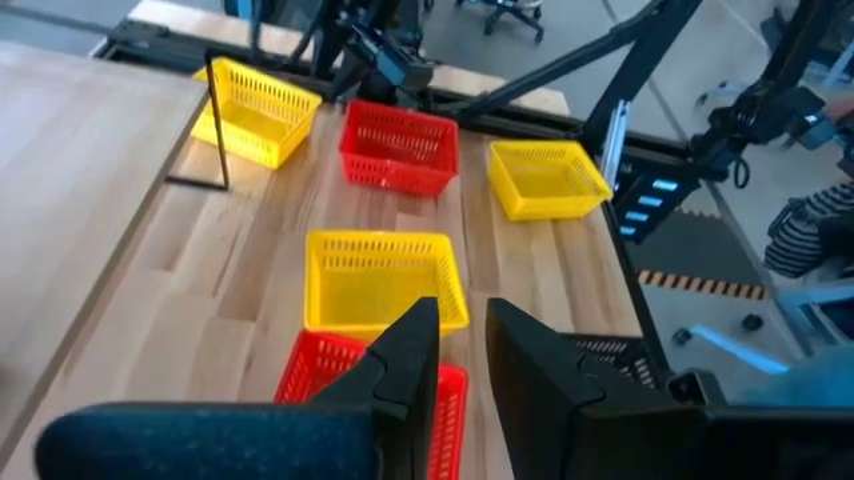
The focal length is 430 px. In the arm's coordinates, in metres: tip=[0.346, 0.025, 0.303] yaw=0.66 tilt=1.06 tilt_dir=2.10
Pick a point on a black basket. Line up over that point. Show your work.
Black basket: at (621, 351)
Where the gripper would land: below the image
Gap right in the image ≈ 0.269 m
Gap up in the image ≈ 0.159 m
Image right, in the arm's axes = (cos(yaw), sin(yaw)) = (cos(0.66), sin(0.66)) = (0.790, 0.613)
Image up, in the arm's axes = (-sin(yaw), cos(yaw)) = (-0.613, 0.790)
Move = gap right × image right + gap up × image up = 0.269 × (0.790, 0.613) + 0.159 × (-0.613, 0.790) = (0.115, 0.291) m
New position = tip + move = (0.346, 0.025) + (0.115, 0.291) = (0.461, 0.316) m
Length of the move = √(0.115² + 0.291²) = 0.313 m
Lined up before moving (within 0.02 m)? 0.313 ≥ 0.02, so no
